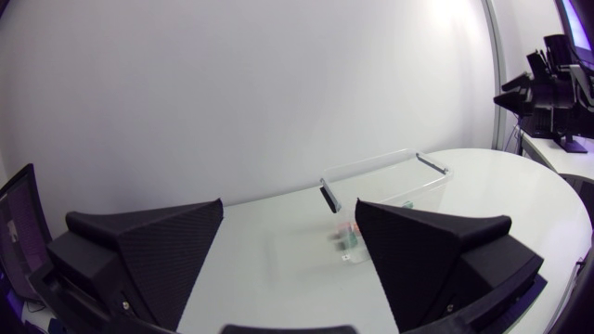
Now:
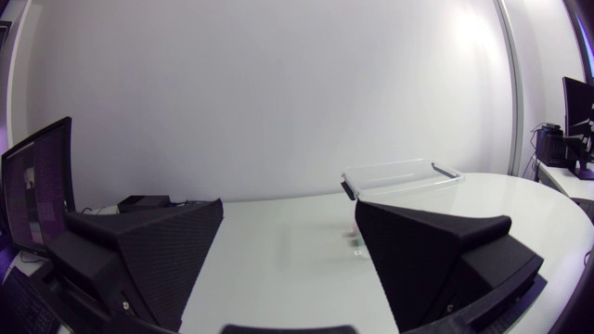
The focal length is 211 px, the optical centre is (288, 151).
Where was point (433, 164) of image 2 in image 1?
[418, 155]
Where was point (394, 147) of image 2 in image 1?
[373, 131]
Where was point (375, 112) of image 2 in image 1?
[349, 97]
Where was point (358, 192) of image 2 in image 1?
[341, 204]
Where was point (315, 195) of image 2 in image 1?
[294, 190]
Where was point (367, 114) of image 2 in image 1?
[341, 100]
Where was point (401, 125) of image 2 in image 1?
[378, 108]
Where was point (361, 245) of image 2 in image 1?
[349, 248]
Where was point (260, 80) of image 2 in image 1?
[221, 76]
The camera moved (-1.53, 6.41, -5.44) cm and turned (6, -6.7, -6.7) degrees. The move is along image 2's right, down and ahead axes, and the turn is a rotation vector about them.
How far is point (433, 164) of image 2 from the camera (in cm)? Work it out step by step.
Same point in image 1: (418, 155)
Lens distortion: too large to triangulate
Depth by eye ≈ 49.1 cm
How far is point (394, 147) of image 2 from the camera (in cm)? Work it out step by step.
Same point in image 1: (373, 131)
Lens distortion: too large to triangulate
Depth by eye ≈ 79.6 cm
